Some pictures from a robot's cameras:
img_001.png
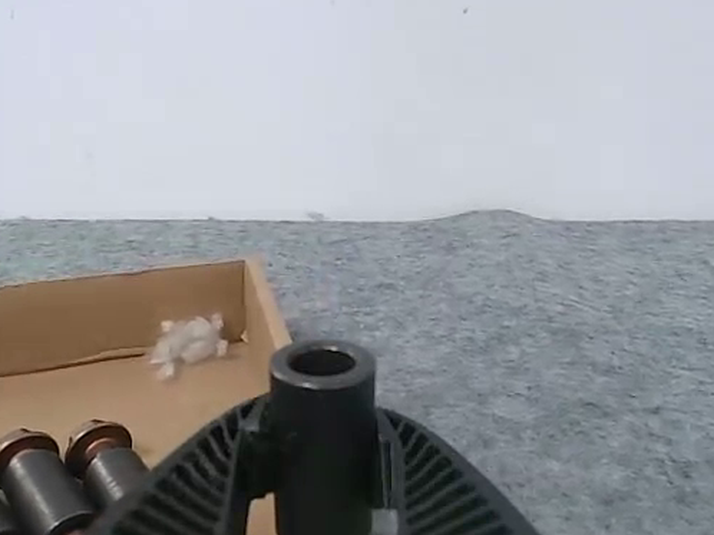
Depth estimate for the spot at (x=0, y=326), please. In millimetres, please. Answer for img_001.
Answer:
261
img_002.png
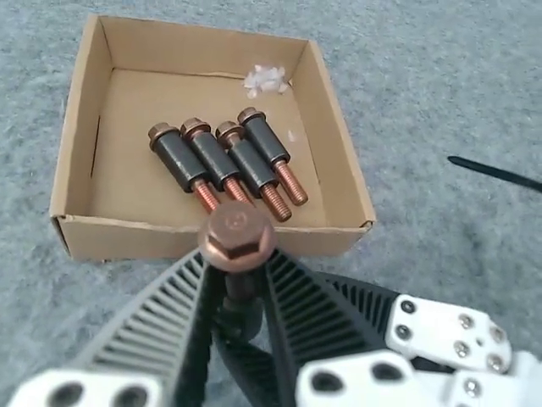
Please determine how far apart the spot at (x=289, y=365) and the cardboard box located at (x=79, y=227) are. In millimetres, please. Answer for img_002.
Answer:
125
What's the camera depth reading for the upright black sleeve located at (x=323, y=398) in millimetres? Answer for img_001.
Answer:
109
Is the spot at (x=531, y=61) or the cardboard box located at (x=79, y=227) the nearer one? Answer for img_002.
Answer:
cardboard box located at (x=79, y=227)
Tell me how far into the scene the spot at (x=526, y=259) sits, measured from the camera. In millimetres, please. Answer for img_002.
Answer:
264
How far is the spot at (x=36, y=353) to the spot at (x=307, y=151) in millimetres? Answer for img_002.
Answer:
196
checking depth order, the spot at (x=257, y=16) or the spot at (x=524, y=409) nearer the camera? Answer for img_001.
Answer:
spot at (x=524, y=409)
